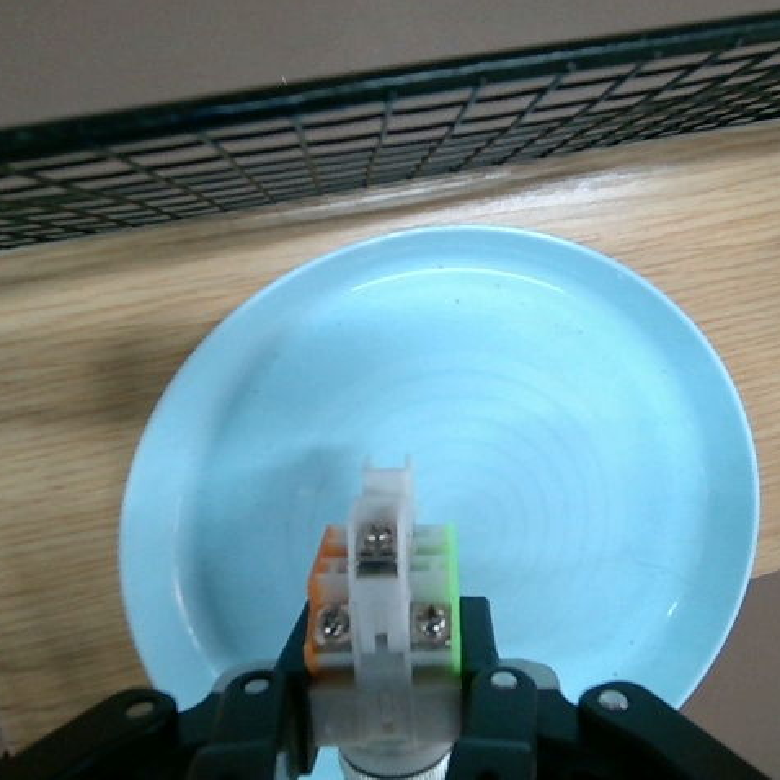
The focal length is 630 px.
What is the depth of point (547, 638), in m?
0.214
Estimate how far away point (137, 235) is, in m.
0.171
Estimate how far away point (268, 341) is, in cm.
17.5
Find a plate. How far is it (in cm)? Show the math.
Location: (441, 488)
Edges: (132, 467), (756, 467)
Size in the image = 756 - 132 = 624 px
Actual size ≈ 18.4 cm
Depth = focal length × actual size / size in the image = 630 × 18.4 / 624 = 18.6 cm
